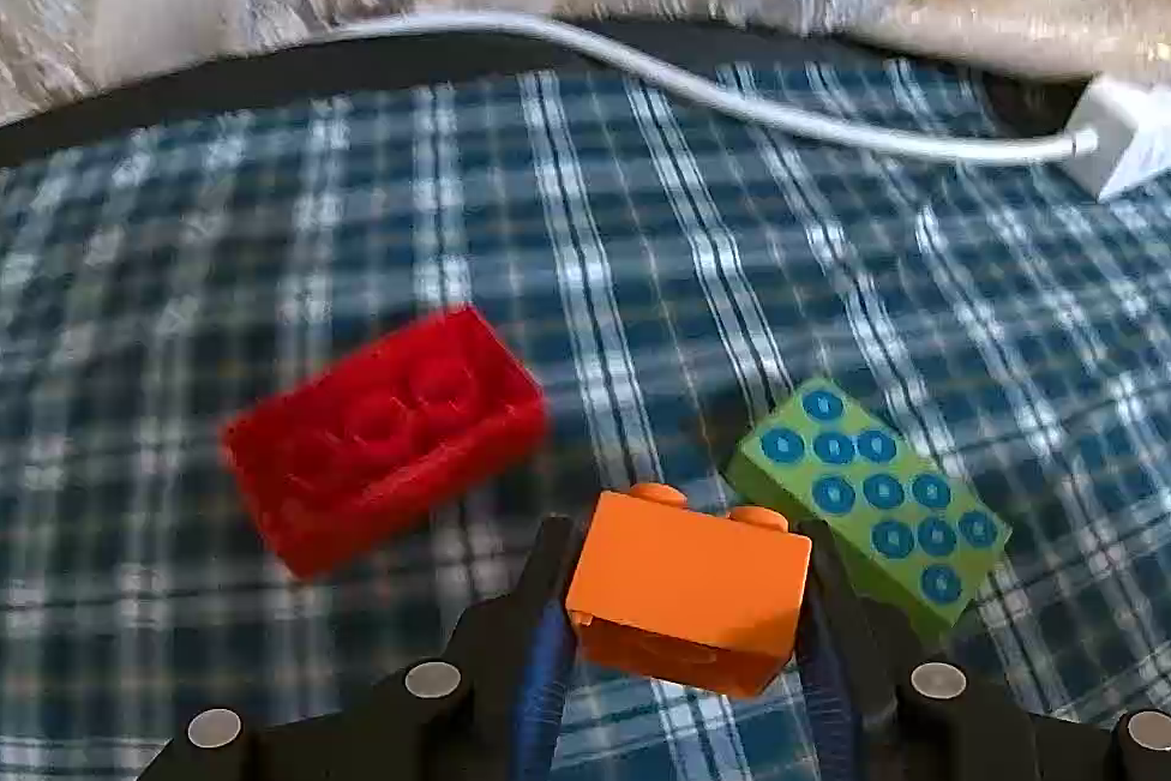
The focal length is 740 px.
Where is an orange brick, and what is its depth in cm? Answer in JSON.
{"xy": [688, 596], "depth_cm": 9.5}
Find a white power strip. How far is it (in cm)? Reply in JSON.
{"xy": [1147, 131], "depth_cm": 24.3}
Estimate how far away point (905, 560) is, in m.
0.142
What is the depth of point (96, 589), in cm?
11.9
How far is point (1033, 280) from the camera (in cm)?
22.6
